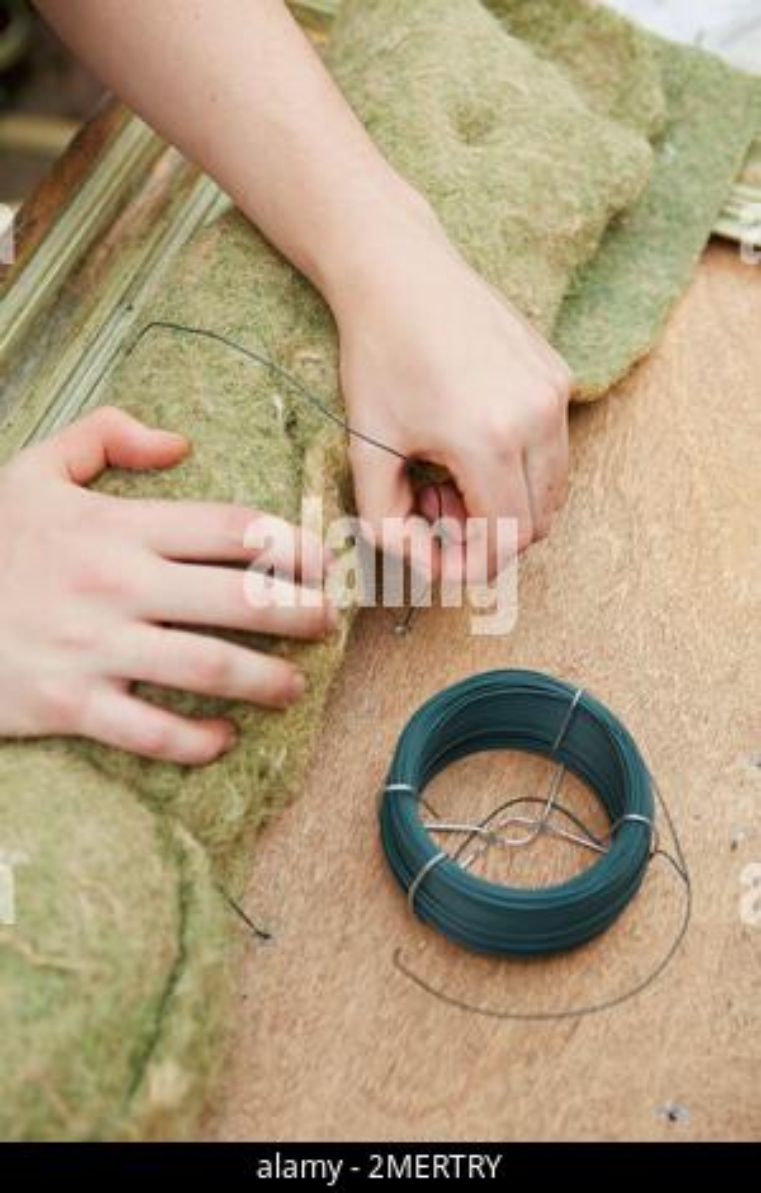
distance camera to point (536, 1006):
669 mm.
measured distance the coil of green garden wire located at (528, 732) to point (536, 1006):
106 mm.
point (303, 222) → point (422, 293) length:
64 mm.
